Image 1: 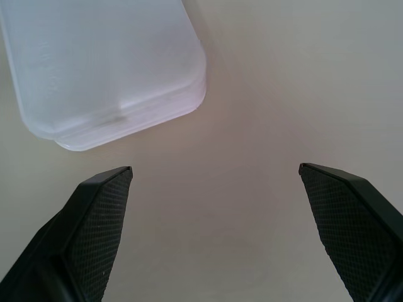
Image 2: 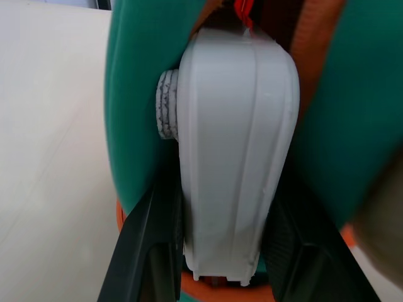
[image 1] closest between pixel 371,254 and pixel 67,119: pixel 371,254
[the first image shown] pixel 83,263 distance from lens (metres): 0.061
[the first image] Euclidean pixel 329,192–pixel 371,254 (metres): 0.021
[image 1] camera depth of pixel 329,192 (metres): 0.079
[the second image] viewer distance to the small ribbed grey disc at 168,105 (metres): 0.061
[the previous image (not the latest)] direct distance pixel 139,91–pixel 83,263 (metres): 0.076
